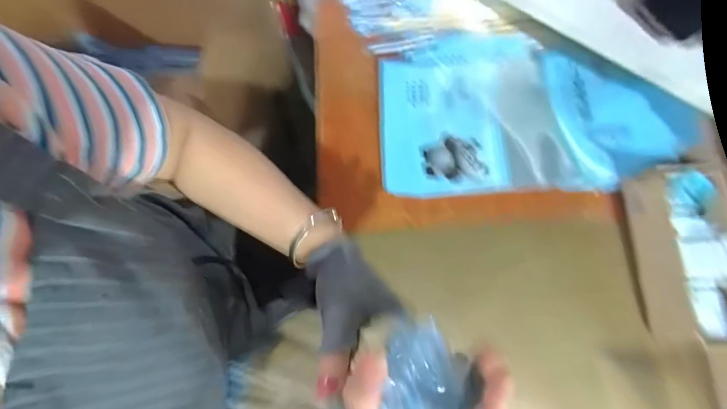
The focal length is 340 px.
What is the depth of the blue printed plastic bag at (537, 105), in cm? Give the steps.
Endpoints: (379, 123), (698, 113)
Actual size ≈ 45.8 cm
Size in pixels = √((698 − 379)² + (123 − 113)²) = 319 px
Depth = focal length × actual size / size in pixels = 340 × 45.8 / 319 = 48.8 cm
